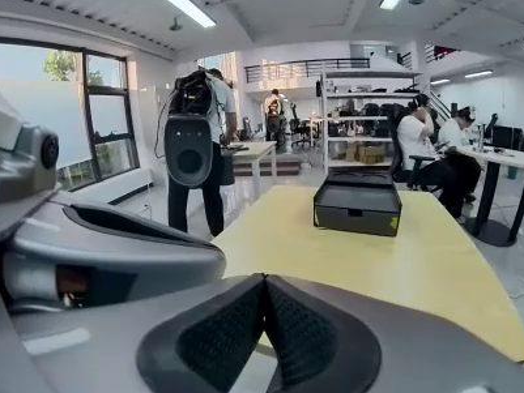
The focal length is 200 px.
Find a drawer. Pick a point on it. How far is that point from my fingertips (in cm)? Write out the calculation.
Where the fingertips would meet: pixel (255, 269), depth ≈ 10.7 cm
Drawer: pixel (357, 222), depth ≈ 127.8 cm
Ahead = object depth - fingertip depth = 127.8 - 10.7 = 117.1 cm
Right of the fingertips ≈ 63.0 cm
Down from the fingertips ≈ 26.3 cm
Distance = √(ahead² + right² + down²) = √(117.1² + 63.0² + 26.3²) = 135.5 cm
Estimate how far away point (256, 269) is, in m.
1.115
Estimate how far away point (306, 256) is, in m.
1.188
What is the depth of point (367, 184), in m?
1.661
